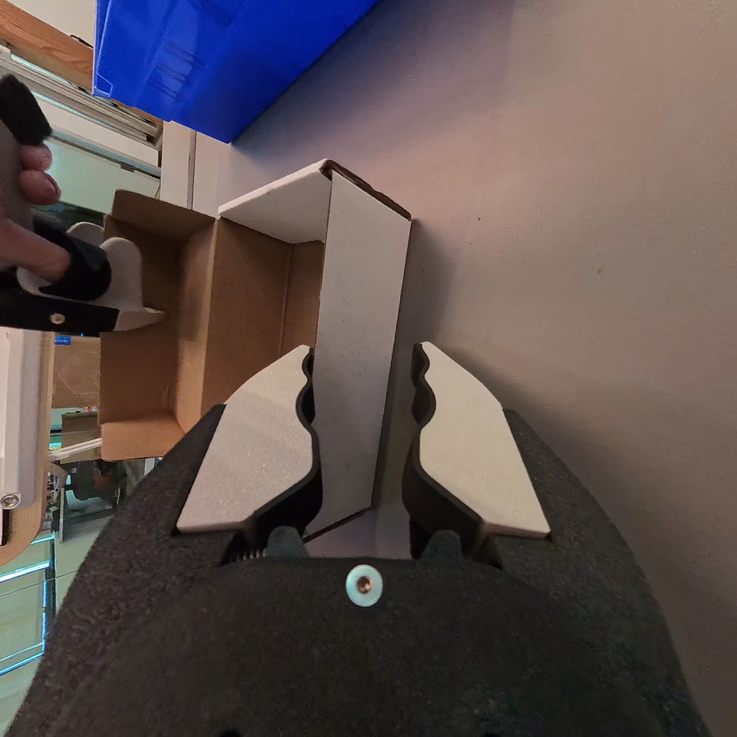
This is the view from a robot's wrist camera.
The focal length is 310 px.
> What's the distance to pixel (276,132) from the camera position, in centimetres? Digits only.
24.6
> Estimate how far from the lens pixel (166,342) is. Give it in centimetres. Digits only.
24.5
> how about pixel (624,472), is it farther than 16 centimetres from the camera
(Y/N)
N
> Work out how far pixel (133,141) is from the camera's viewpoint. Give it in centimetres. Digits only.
320.0
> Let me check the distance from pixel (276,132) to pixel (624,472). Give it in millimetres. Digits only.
307
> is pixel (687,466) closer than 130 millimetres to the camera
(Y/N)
Y
